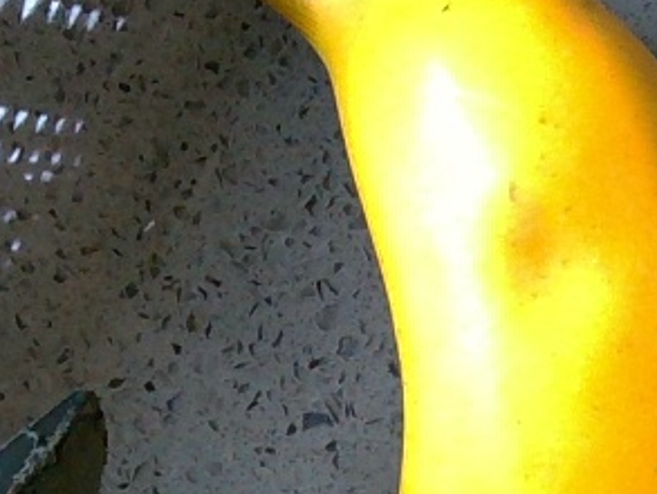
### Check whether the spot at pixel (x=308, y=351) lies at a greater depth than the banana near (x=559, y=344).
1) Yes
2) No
1) Yes

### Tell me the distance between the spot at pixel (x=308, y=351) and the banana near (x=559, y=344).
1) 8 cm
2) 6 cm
2) 6 cm

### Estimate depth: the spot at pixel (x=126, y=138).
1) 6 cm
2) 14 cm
2) 14 cm

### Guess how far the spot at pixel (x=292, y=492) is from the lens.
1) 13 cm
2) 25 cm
1) 13 cm

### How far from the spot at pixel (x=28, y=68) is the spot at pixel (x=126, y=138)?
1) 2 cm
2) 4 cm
1) 2 cm

